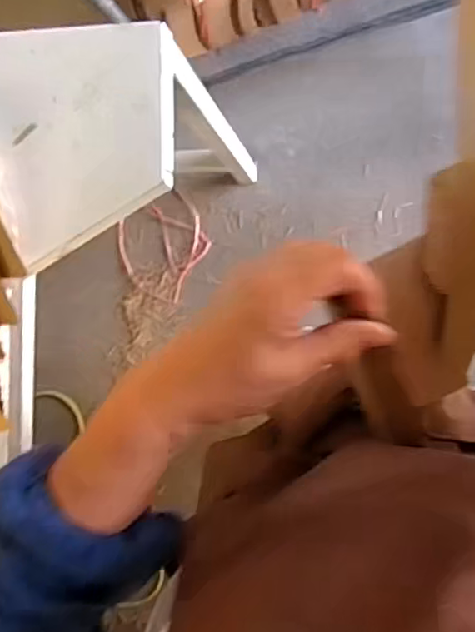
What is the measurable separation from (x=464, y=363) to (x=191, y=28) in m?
0.857

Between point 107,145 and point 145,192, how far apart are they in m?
0.067

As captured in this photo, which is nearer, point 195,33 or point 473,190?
point 473,190

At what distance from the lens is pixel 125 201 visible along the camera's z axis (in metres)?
0.625

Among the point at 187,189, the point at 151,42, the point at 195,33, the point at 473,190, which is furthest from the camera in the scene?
the point at 187,189

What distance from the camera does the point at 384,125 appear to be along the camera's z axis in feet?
3.882

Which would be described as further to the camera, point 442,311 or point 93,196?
point 93,196

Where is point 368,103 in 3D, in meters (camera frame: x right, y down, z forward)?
(0.283, -0.464, 1.179)

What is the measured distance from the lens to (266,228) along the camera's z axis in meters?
1.301

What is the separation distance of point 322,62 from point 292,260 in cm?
104.3

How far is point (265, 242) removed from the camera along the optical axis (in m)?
1.302

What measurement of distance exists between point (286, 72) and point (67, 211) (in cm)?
78.8

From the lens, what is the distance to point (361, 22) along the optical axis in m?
1.090

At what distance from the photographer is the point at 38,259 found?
0.615m

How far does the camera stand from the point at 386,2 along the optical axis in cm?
105.9

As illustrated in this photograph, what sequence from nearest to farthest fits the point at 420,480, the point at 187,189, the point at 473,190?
the point at 420,480 < the point at 473,190 < the point at 187,189

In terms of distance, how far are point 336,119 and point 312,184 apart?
151 mm

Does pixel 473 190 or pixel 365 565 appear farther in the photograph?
pixel 473 190

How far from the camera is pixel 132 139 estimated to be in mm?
620

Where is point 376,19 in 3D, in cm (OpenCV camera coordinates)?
(27.9, -60.4, 108.2)

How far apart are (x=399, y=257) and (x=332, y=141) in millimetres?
932

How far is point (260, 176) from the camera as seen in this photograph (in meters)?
1.288

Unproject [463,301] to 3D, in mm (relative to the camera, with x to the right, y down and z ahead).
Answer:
(158, -14, 396)
